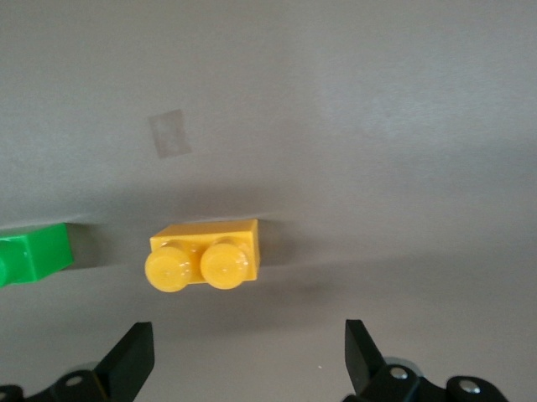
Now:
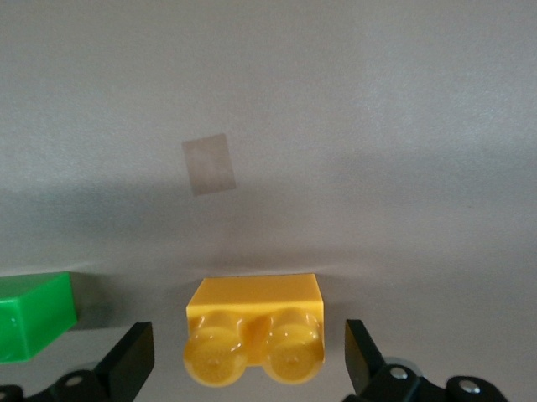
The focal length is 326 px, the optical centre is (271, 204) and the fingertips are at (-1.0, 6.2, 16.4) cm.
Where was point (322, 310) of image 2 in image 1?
[254, 239]
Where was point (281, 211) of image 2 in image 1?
[228, 170]
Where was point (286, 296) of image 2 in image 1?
[226, 230]
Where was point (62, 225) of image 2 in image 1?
[58, 186]
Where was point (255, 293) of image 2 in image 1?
[204, 230]
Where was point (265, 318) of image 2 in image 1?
[208, 245]
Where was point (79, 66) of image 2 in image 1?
[65, 59]
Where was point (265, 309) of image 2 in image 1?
[208, 238]
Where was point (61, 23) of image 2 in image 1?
[50, 26]
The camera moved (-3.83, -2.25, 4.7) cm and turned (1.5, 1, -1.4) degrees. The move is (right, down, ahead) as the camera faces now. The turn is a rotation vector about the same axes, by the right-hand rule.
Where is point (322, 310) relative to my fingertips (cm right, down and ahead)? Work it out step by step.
Same point in image 1: (254, 239)
Lens distortion: small
With the camera's turn undone = (254, 239) rotated by (-1.5, -1, 1.4) degrees = (247, 247)
Parallax in x = 247 - 322 = -75 px
Pixels from centre = 247 - 271 = -24 px
Depth = (focal length * move right - pixels from centre * move ahead) / parallax = (326 * (-3.83) - (-24) * 4.7) / (-75) = (-1248.58 - (-112.8)) / (-75) = -1135.78 / (-75) = 15.1 cm
Right of the camera = (x - centre x) * depth / focal length = (322 - 271) * 15.1 / 326 = 2.4 cm
Down from the camera = (y - centre y) * depth / focal length = (310 - 204) * 15.1 / 326 = 4.9 cm
Offset = (right, down, depth) - fingertips = (2.4, 4.9, 15.1) - (-1.0, 6.2, 16.4) = (3.4, -1.3, -1.3) cm
Would the fingertips close on that exact spot? maybe
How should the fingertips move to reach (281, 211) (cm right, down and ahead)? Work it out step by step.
Same point in image 1: (228, 170)
Lens distortion: small
With the camera's turn undone = (228, 170) rotated by (-1.5, -1, 1.4) degrees = (223, 177)
Parallax in x = 223 - 281 = -58 px
Pixels from centre = 223 - 271 = -48 px
Depth = (focal length * move right - pixels from centre * move ahead) / parallax = (326 * (-3.83) - (-48) * 4.7) / (-58) = (-1248.58 - (-225.6)) / (-58) = -1022.98 / (-58) = 17.6 cm
Right of the camera = (x - centre x) * depth / focal length = (281 - 271) * 17.6 / 326 = 0.5 cm
Down from the camera = (y - centre y) * depth / focal length = (211 - 204) * 17.6 / 326 = 0.4 cm
Offset = (right, down, depth) - fingertips = (0.5, 0.4, 17.6) - (-1.0, 6.2, 16.4) = (1.5, -5.8, 1.2) cm
Would the fingertips close on that exact spot? no
